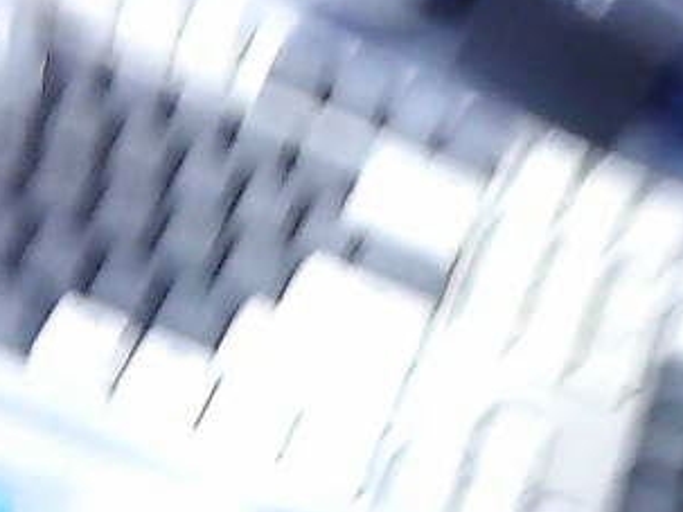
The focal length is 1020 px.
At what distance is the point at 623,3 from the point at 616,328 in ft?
0.415

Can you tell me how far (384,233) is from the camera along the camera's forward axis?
0.303m

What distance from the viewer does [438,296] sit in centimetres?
29.8

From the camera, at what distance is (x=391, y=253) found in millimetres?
301

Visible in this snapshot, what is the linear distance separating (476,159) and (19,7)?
0.444 ft

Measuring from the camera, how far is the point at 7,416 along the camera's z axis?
30.3 centimetres

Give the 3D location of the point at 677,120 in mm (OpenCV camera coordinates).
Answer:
(117, -48, 351)

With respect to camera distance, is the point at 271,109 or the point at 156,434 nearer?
the point at 156,434

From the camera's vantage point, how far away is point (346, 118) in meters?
0.316

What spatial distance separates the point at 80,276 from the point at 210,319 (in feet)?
0.119

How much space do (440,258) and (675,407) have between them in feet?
0.268

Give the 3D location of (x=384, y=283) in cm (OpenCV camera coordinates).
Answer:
(1.2, 0.8, 29.7)

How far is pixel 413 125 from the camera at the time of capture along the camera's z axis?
317 mm

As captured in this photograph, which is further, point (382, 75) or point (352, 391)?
point (382, 75)

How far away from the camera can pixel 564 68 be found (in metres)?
0.340

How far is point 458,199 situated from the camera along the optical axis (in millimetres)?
309
